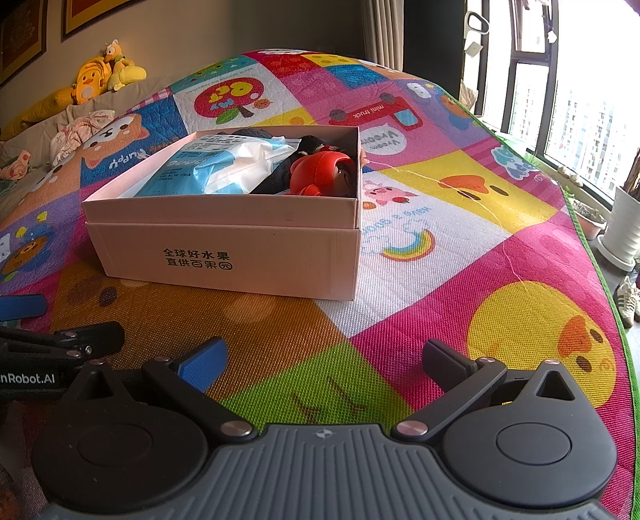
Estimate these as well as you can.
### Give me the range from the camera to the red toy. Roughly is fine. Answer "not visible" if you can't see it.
20 centimetres

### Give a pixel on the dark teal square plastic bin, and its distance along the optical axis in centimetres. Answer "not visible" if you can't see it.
not visible

